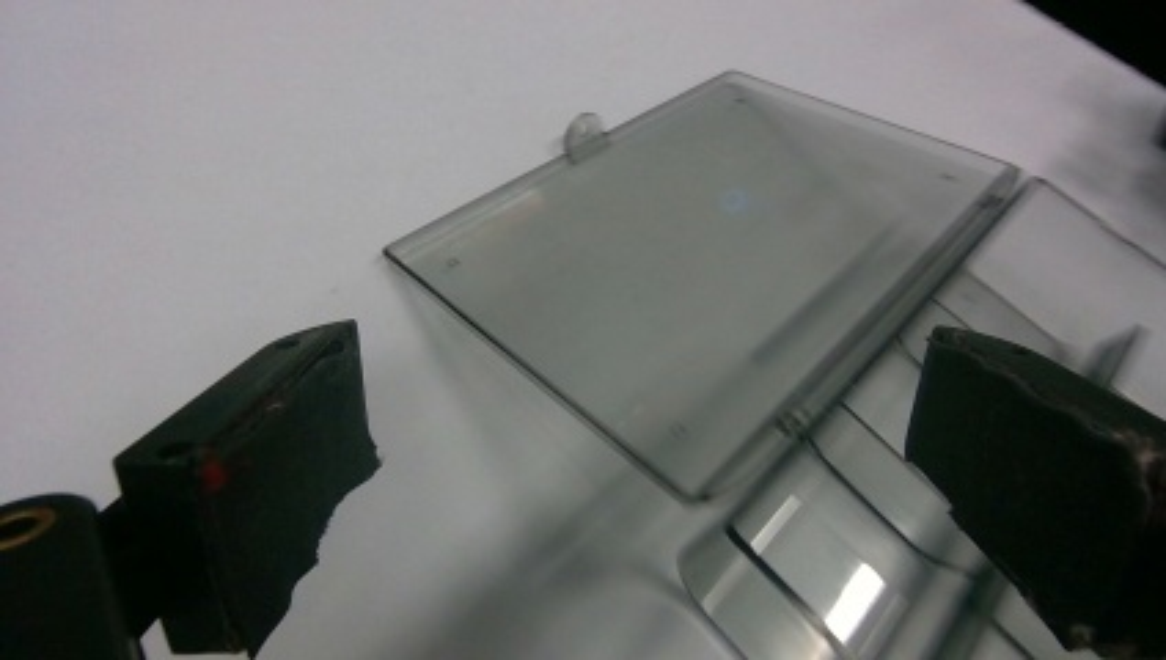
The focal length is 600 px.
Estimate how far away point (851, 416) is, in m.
0.192
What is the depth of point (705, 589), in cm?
15.7
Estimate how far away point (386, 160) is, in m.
0.215
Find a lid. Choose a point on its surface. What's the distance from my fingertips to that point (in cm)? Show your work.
Where the fingertips would meet: at (634, 370), depth ≈ 11.4 cm
Lid: at (694, 270), depth ≈ 21.3 cm
Forward = object depth - fingertip depth = 21.3 - 11.4 = 9.9 cm
Right of the fingertips ≈ 3.0 cm
Down from the fingertips ≈ -2.9 cm
Total distance = √(forward² + right² + down²) = √(9.9² + 3.0² + (-2.9)²) = 10.7 cm
